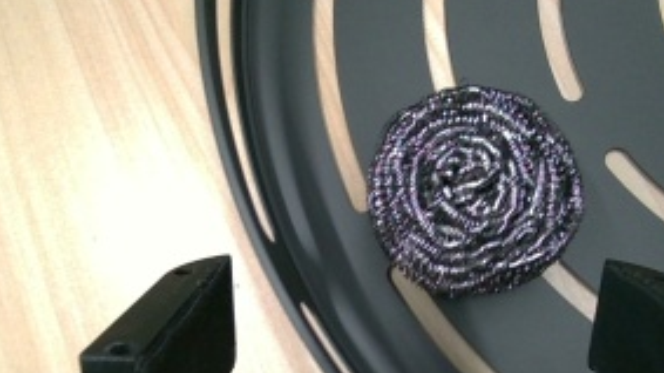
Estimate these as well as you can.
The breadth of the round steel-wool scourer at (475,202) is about 5.6 cm.
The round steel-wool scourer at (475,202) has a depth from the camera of 13.2 cm.
